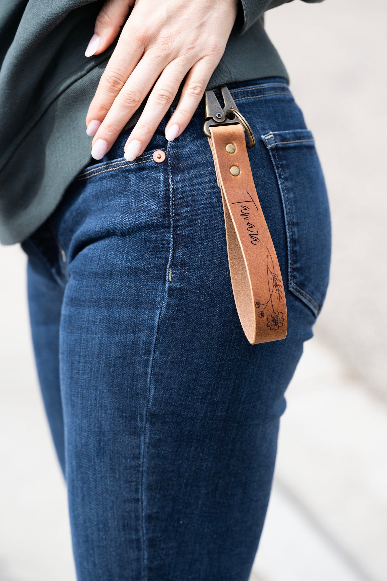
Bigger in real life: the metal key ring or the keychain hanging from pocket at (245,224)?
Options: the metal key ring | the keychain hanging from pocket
the keychain hanging from pocket
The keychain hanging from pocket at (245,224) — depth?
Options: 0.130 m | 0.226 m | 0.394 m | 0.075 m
0.394 m
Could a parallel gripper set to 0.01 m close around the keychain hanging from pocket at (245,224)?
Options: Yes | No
No
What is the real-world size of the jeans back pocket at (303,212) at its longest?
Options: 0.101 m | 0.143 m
0.143 m
